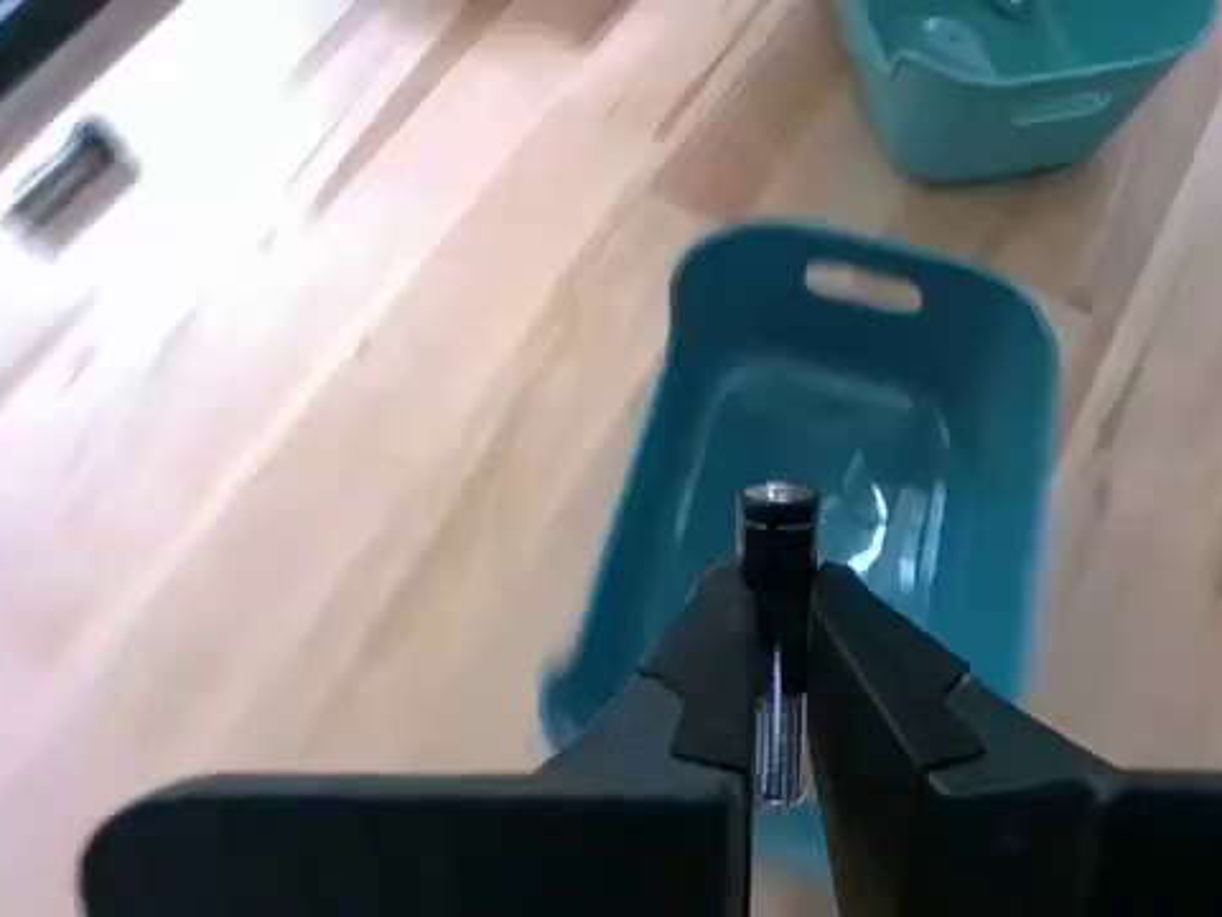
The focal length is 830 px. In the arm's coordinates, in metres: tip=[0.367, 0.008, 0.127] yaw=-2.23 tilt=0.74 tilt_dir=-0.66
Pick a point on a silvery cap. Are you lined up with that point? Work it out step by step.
Silvery cap: pixel (777, 592)
Spot straight below the gripper: (787, 610)
Offset right in the picture ≈ -0.002 m
Offset up in the picture ≈ -0.001 m
Picture right, in the arm's axes = (cos(yaw), sin(yaw)) = (cos(-2.23), sin(-2.23)) = (-0.612, -0.790)
Picture up, in the arm's axes = (-sin(yaw), cos(yaw)) = (0.790, -0.612)
Move = offset right * picture right + offset up * picture up = -0.002 * (-0.612, -0.790) + (-0.001) * (0.790, -0.612) = (0.000, 0.002) m
Goal = tip + move = (0.367, 0.008) + (0.000, 0.002) = (0.367, 0.010) m
Length of the move = sqrt(0.000^2 + 0.002^2) = 0.002 m
Lined up (within 0.02 m)? 0.002 < 0.02, so yes
